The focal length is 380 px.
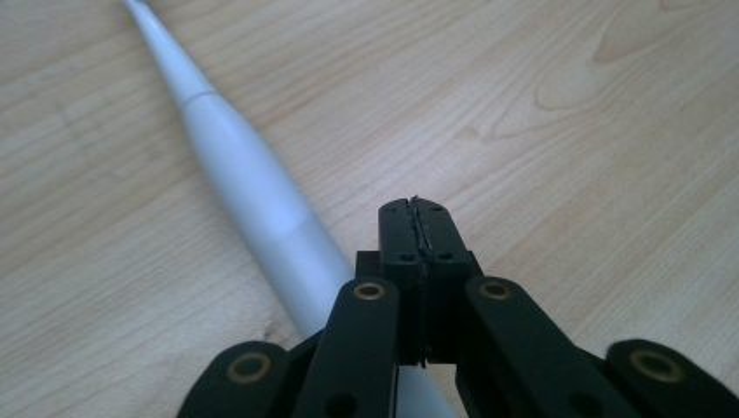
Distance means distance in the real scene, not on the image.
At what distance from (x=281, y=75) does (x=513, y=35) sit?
0.108m

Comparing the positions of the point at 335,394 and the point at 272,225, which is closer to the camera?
the point at 335,394

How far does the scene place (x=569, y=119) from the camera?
162 mm

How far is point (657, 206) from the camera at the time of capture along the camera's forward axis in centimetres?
15.2

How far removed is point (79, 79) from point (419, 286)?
0.159 metres

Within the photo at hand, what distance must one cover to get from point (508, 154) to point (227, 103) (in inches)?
4.44

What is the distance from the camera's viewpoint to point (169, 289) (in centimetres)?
12.6

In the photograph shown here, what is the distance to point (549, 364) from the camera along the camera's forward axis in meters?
0.053

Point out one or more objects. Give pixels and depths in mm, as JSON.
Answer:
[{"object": "toothbrush", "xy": [253, 201], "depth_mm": 124}]

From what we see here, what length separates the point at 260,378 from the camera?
2.15 inches

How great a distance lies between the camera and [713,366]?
133 mm

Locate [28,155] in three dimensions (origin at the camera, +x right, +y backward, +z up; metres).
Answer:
(-0.124, -0.137, 0.019)

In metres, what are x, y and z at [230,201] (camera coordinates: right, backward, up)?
(-0.046, -0.126, 0.002)

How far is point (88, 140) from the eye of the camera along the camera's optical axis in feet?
0.462

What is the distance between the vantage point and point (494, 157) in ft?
0.502

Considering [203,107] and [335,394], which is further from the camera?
[203,107]

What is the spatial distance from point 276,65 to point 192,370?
12.0 centimetres

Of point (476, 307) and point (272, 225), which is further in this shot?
point (272, 225)
